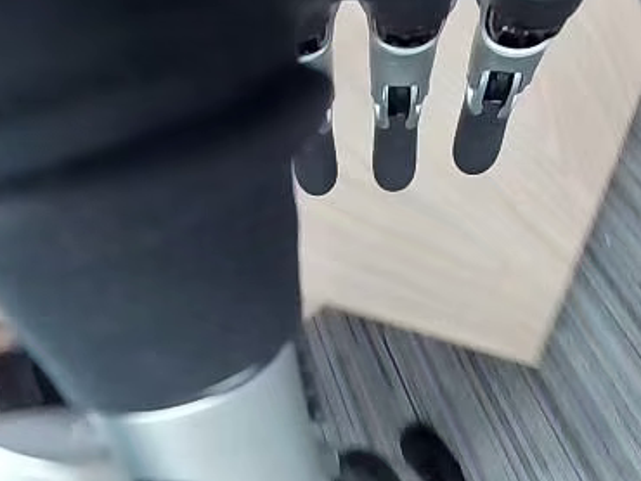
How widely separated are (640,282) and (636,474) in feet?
0.765

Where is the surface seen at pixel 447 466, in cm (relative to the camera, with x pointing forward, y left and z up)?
(67.9, -17.2, -30.6)

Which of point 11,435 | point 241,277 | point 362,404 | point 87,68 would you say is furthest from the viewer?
point 362,404

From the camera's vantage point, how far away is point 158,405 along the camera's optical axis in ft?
0.288

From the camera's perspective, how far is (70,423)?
0.829ft

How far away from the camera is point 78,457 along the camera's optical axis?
23.5 cm

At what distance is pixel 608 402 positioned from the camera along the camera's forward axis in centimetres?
62.1

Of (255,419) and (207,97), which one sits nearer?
(207,97)

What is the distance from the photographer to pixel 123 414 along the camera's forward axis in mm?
87

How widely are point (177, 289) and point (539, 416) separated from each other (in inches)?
27.91

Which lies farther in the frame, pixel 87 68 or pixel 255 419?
pixel 255 419

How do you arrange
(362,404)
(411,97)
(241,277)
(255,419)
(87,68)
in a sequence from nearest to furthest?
(87,68), (241,277), (255,419), (411,97), (362,404)

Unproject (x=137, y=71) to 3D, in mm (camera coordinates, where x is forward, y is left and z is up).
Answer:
(48, 16, 14)

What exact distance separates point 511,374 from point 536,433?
84mm

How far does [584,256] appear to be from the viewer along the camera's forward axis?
2.300ft

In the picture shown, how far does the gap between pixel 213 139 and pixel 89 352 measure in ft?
0.120

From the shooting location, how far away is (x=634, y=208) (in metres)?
0.684

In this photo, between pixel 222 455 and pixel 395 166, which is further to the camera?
pixel 395 166

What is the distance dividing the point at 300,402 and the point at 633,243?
0.681m

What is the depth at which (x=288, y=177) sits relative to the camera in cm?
6.3

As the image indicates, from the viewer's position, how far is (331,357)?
90.5 centimetres

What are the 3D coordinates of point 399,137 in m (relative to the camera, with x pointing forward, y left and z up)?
(0.156, -0.023, 0.029)

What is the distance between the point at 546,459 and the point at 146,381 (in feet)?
2.274
